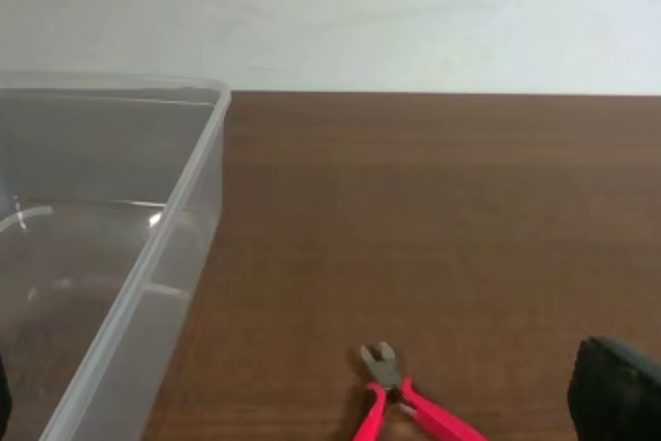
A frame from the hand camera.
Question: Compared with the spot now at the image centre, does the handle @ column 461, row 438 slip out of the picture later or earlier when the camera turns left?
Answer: earlier

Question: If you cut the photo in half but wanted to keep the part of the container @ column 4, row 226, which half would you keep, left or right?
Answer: left

